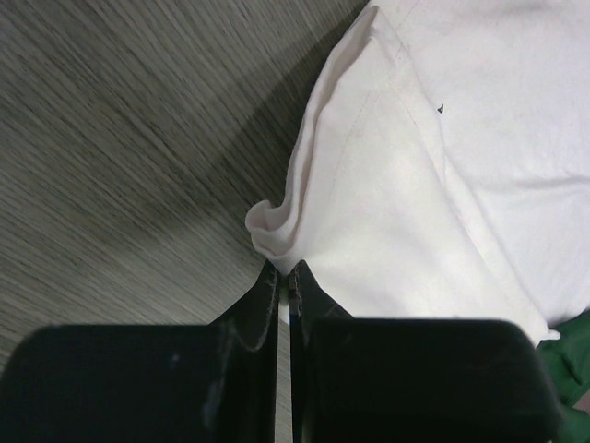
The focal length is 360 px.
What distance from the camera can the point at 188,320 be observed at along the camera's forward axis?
0.179m

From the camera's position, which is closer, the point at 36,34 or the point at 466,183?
the point at 36,34

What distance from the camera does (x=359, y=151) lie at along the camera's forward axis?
0.588 feet

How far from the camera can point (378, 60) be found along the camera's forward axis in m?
0.169

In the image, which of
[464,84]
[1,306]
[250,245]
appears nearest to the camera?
[1,306]

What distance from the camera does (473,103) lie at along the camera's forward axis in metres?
0.217

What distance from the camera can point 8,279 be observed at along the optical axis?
13.7cm

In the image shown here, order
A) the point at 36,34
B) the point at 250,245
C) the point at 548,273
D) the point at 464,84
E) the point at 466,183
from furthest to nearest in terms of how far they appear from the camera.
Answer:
the point at 548,273
the point at 466,183
the point at 464,84
the point at 250,245
the point at 36,34

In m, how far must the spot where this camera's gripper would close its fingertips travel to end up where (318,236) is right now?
0.035

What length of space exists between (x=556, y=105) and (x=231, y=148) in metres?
0.242

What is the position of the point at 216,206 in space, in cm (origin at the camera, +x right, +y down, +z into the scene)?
(-3.6, -0.8, 16.6)

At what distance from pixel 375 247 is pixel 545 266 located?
223mm

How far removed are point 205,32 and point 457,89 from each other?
0.146m

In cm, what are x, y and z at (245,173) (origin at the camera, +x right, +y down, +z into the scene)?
(-2.3, -2.3, 16.7)

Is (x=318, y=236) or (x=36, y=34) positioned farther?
(x=318, y=236)

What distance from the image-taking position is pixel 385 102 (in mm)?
180

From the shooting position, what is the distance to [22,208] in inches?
5.16

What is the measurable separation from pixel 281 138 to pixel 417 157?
0.079m

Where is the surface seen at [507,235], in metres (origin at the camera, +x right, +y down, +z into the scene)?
(0.164, 0.010, 0.279)

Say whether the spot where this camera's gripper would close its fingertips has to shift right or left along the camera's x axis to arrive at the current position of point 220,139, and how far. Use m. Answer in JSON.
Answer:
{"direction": "left", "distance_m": 0.029}

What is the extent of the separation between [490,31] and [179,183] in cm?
19.3

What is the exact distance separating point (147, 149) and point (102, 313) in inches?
2.95

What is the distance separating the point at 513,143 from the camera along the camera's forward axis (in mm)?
247

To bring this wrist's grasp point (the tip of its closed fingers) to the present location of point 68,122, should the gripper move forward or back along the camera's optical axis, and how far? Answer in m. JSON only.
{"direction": "back", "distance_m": 0.021}

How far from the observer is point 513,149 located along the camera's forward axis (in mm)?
250

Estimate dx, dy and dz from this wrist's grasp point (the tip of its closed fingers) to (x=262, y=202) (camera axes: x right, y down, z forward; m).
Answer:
(-0.011, -0.027, 0.010)

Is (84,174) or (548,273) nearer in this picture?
(84,174)
